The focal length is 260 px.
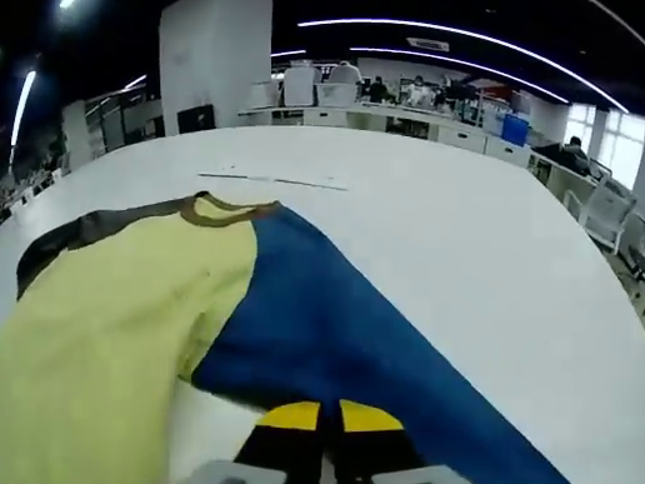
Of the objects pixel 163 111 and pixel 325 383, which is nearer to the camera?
pixel 325 383

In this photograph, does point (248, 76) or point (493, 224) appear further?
point (248, 76)

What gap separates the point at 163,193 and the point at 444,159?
62.6 cm

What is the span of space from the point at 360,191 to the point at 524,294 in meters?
0.246

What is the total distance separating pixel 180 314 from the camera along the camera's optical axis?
0.155 metres

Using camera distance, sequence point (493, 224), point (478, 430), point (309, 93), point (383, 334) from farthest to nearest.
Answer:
point (309, 93) → point (493, 224) → point (383, 334) → point (478, 430)

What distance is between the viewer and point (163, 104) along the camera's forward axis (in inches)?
95.18

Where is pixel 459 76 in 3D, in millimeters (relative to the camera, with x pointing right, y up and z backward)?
(2966, 3805, -4455)

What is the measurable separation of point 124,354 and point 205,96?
2.887 m

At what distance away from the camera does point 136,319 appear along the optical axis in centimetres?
15.3

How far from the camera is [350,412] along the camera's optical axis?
8.9 centimetres

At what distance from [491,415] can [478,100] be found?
6.134m

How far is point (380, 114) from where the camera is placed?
6.643 feet

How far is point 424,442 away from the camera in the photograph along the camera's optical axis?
0.086 metres

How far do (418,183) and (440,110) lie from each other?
18.610ft

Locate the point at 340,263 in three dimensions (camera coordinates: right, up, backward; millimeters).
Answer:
(14, -17, -206)

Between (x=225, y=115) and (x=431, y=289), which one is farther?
(x=225, y=115)

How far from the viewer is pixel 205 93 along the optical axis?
2.242 meters

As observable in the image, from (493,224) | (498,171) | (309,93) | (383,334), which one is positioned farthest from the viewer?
(309,93)

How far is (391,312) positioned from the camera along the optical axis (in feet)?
0.541

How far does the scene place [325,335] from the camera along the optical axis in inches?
5.63

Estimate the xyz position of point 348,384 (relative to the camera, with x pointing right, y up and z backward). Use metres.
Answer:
(0.013, -0.070, -0.116)

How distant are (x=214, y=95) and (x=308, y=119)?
1.093 meters
